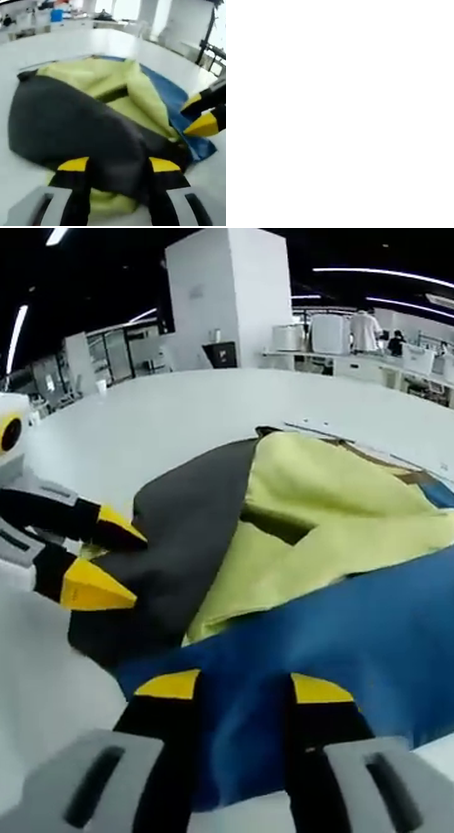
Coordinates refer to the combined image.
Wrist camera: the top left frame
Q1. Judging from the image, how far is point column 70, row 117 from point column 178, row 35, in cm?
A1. 489

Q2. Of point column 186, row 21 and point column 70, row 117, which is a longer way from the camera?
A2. point column 186, row 21

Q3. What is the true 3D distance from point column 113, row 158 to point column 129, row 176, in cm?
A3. 2

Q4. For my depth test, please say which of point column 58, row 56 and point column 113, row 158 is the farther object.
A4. point column 58, row 56

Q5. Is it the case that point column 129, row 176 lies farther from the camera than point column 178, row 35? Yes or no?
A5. no

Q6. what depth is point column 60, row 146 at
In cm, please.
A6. 12

